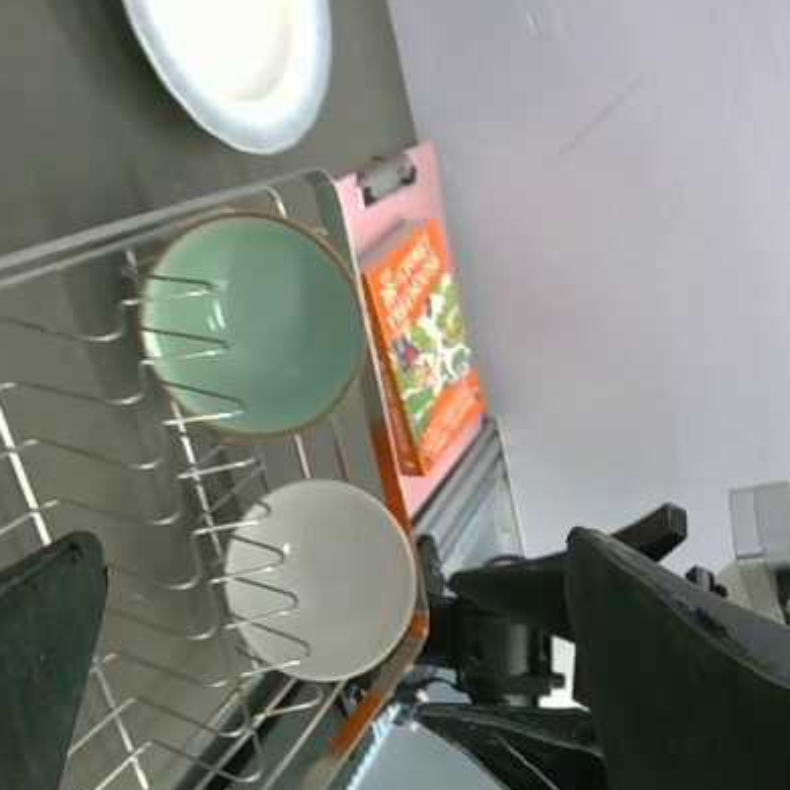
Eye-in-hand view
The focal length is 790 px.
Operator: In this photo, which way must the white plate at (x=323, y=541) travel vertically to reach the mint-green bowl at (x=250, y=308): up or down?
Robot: up
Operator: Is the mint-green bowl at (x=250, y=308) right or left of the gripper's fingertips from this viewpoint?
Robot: left
